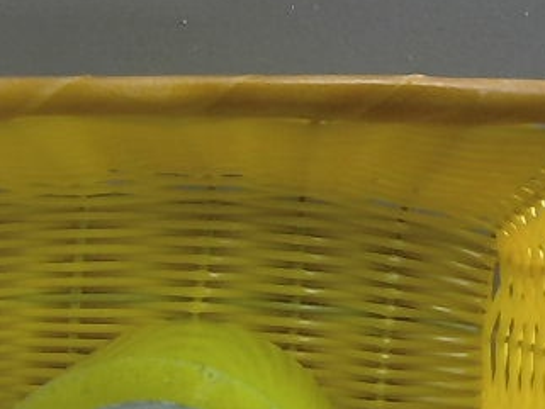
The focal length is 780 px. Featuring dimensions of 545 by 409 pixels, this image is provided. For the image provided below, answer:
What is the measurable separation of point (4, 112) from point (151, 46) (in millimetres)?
77

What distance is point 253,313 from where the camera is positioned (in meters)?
0.26

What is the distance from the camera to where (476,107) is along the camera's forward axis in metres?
0.20

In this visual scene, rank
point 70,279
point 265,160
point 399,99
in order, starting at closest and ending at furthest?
point 399,99, point 265,160, point 70,279

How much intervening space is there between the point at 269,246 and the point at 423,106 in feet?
0.28

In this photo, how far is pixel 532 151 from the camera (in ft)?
0.69

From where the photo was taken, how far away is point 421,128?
0.679 ft

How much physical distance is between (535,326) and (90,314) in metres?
0.14

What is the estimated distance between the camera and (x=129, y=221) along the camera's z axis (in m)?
0.27

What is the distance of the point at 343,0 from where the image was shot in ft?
0.88

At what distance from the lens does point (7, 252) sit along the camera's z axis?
0.28 m

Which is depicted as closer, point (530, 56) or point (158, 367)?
point (158, 367)

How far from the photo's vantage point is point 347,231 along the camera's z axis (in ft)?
0.85

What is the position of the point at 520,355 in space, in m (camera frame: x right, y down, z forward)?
(0.077, 0.047, 0.242)

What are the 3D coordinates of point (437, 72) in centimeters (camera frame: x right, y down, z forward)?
(5.6, -4.5, 26.4)

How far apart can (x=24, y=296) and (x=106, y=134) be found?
0.08m

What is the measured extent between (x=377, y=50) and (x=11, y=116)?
0.399ft

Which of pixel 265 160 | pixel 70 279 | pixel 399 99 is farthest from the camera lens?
pixel 70 279

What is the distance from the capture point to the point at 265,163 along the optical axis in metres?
0.24

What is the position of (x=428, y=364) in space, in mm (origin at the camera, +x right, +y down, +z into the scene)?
(51, 52, 257)

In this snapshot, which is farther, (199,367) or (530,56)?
(530,56)

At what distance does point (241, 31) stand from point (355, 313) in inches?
4.12

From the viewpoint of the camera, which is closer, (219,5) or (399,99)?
(399,99)
